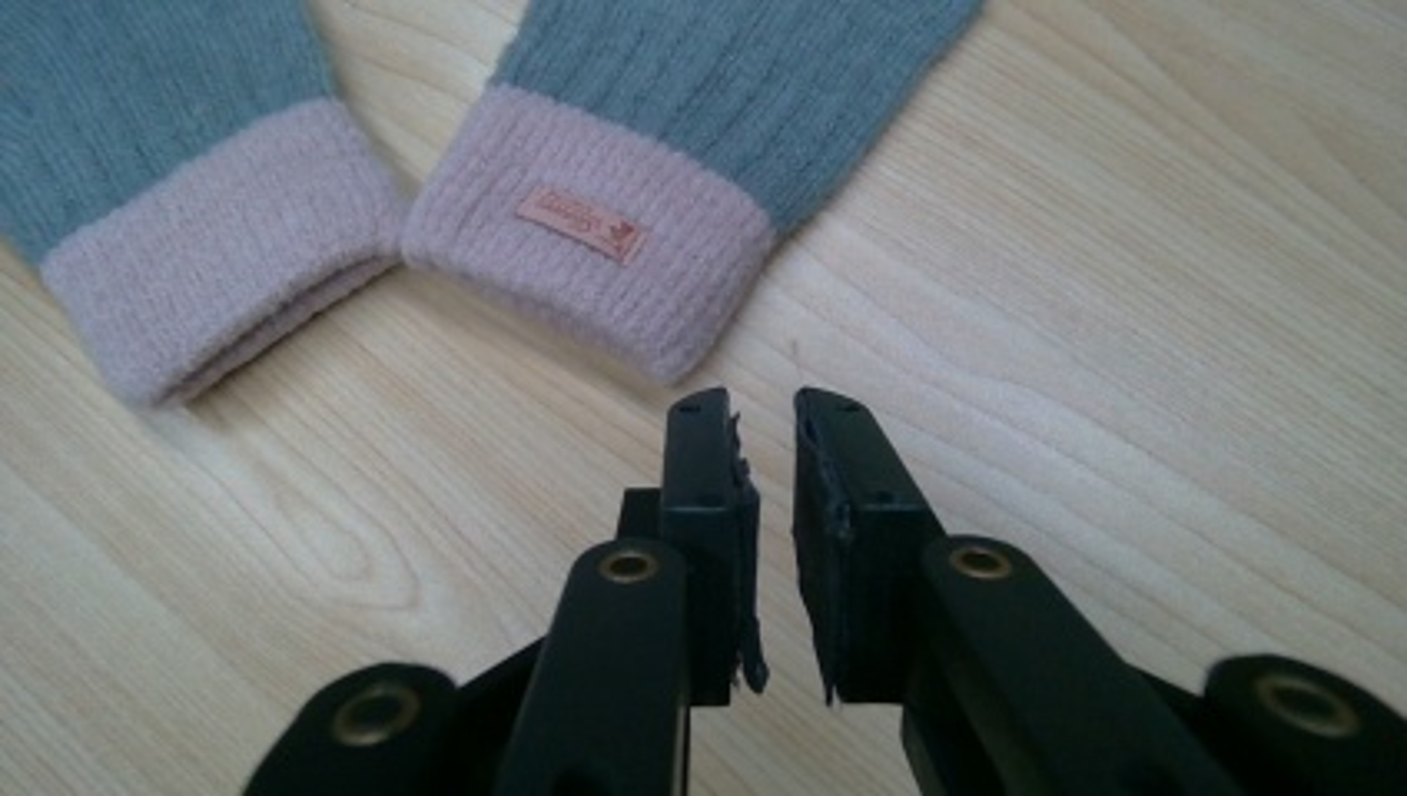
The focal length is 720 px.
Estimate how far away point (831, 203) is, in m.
0.19
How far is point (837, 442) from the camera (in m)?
0.09
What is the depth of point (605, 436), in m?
0.18
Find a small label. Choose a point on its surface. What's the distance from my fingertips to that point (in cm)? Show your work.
Where the fingertips would meet: at (758, 453), depth ≈ 11.2 cm
Small label: at (579, 220), depth ≈ 17.3 cm
Forward = object depth − fingertip depth = 17.3 − 11.2 = 6.1 cm
Right of the fingertips ≈ -3.8 cm
Down from the fingertips ≈ -5.2 cm
Distance = √(forward² + right² + down²) = √(6.1² + (-3.8)² + (-5.2)²) = 8.9 cm
